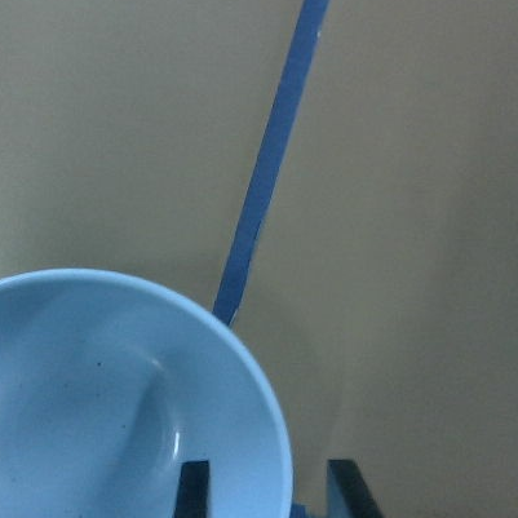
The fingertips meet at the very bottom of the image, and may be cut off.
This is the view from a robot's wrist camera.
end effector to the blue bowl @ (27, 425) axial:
6.3 cm.
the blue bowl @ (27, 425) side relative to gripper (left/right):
Left.
